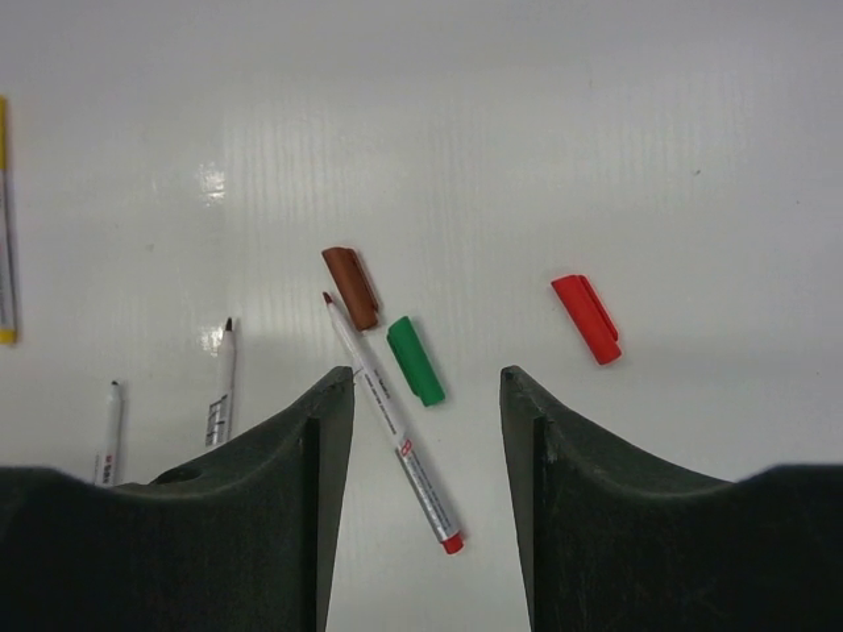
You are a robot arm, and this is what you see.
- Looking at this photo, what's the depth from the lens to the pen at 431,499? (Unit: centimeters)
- About 23.5 centimeters from the camera.
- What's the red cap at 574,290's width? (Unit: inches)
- About 0.6 inches across.
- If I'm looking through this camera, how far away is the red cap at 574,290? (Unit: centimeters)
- 22.2 centimeters, roughly.
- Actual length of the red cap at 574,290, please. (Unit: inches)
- I make the red cap at 574,290 about 1.6 inches.
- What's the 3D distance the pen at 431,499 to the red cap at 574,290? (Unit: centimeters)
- Somewhere around 11.4 centimeters.
